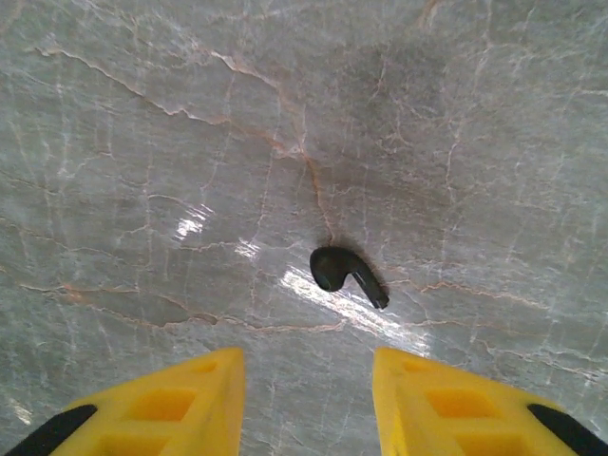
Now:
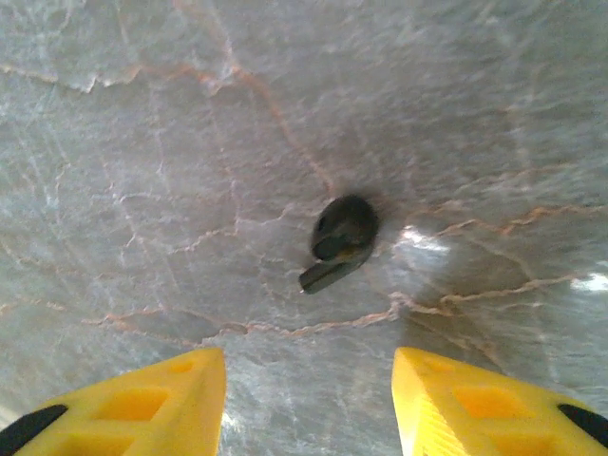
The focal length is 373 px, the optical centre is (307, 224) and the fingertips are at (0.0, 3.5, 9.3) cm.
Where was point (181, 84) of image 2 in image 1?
[256, 142]
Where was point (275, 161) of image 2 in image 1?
[301, 212]
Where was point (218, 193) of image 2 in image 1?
[247, 218]
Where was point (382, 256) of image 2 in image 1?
[348, 289]
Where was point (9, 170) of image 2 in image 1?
[27, 133]
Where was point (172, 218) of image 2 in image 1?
[194, 223]
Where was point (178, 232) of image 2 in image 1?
[193, 235]
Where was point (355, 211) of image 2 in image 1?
[348, 258]
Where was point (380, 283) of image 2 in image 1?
[339, 305]
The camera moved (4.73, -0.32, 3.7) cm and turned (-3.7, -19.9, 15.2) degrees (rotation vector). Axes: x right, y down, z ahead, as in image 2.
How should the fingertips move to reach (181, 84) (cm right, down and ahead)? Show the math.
Match in image 1: (256, 142)
Lens distortion: small
Without the rotation = (256, 142) rotated by (3.7, 19.9, -15.2) degrees = (362, 115)
Shift in x = 362 - 181 = 181 px
Pixels from centre = 362 - 307 = 55 px
Depth = (focal length * move right - pixels from centre * move ahead) / shift = (373 * 4.73 - 55 * 3.7) / 181 = (1764.29 - 203.5) / 181 = 1560.79 / 181 = 8.6 cm
Right of the camera = (x - centre x) * depth / focal length = (181 - 307) * 8.6 / 373 = -2.9 cm
Down from the camera = (y - centre y) * depth / focal length = (84 - 224) * 8.6 / 373 = -3.2 cm
Offset = (right, down, depth) - fingertips = (-2.9, -3.2, 8.6) - (0.0, 3.5, 9.3) = (-2.9, -6.7, -0.7) cm
Between the fingers? no
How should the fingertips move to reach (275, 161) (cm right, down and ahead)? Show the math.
Match in image 1: (301, 212)
Lens distortion: small
Without the rotation = (301, 212) rotated by (3.7, 19.9, -15.2) degrees = (427, 171)
Shift in x = 427 - 275 = 152 px
Pixels from centre = 427 - 307 = 120 px
Depth = (focal length * move right - pixels from centre * move ahead) / shift = (373 * 4.73 - 120 * 3.7) / 152 = (1764.29 - 444) / 152 = 1320.29 / 152 = 8.7 cm
Right of the camera = (x - centre x) * depth / focal length = (275 - 307) * 8.7 / 373 = -0.7 cm
Down from the camera = (y - centre y) * depth / focal length = (161 - 224) * 8.7 / 373 = -1.5 cm
Offset = (right, down, depth) - fingertips = (-0.7, -1.5, 8.7) - (0.0, 3.5, 9.3) = (-0.7, -5.0, -0.6) cm
Between the fingers? no
